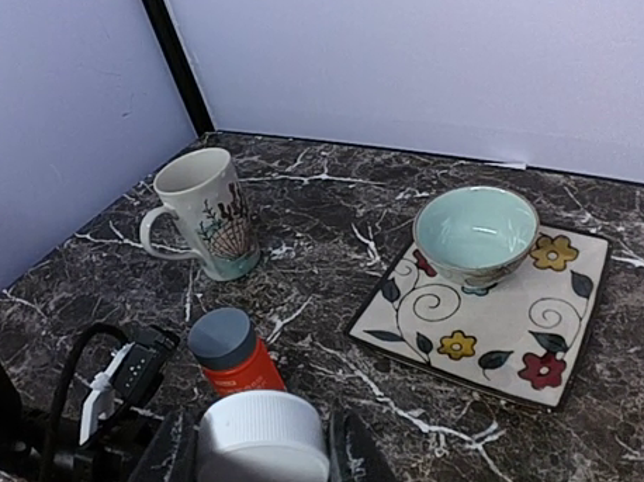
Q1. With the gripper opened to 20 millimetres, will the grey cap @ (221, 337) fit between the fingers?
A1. nope

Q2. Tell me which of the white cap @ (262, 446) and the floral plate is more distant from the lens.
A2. the floral plate

